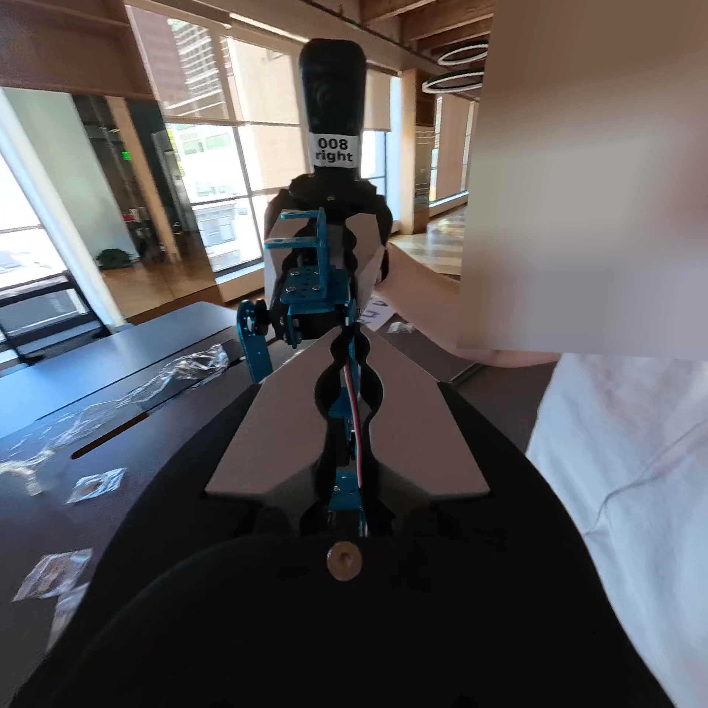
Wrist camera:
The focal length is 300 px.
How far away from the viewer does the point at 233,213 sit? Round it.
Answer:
388 centimeters
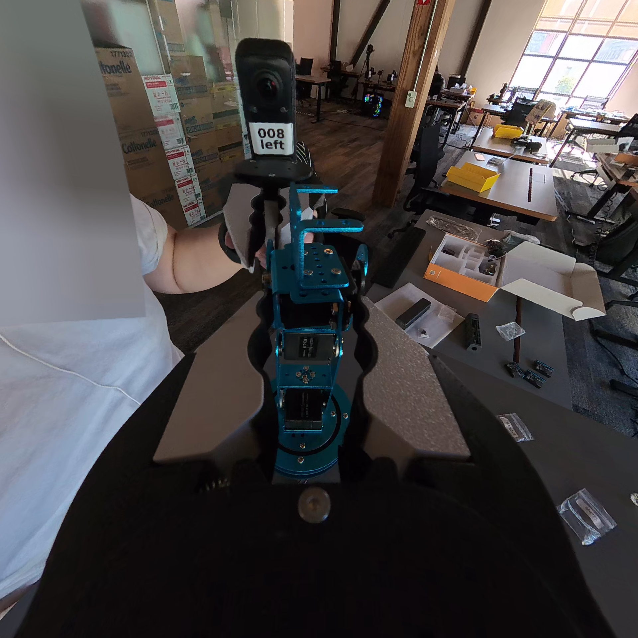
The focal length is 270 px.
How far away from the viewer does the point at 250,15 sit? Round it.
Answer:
247 centimeters
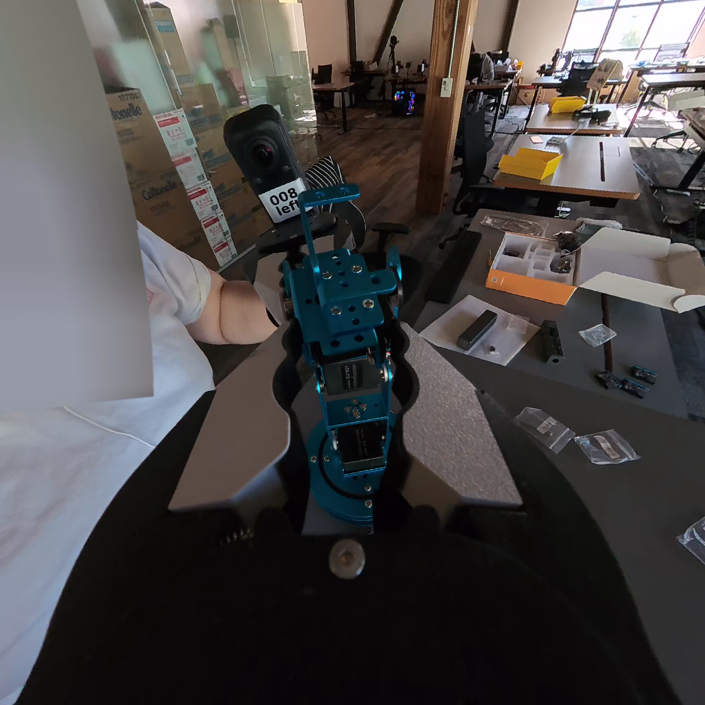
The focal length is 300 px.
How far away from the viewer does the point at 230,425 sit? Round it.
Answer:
8 centimeters
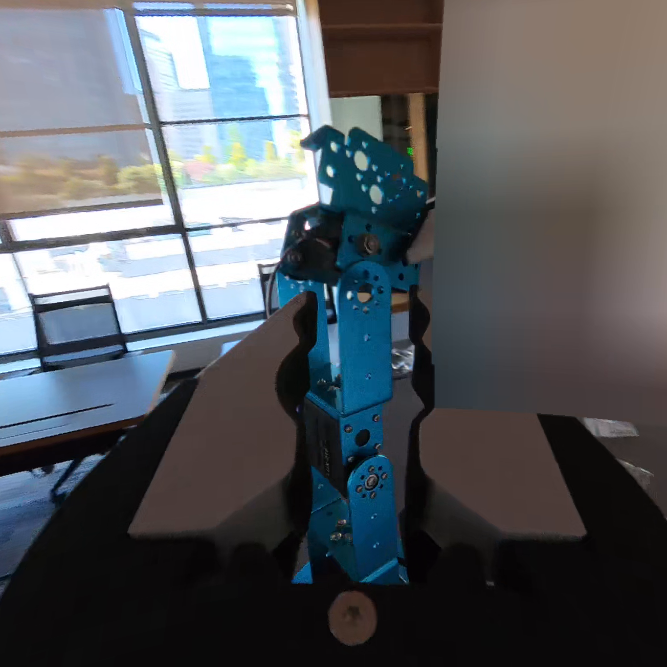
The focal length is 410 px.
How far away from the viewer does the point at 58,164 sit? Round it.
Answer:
322 centimeters
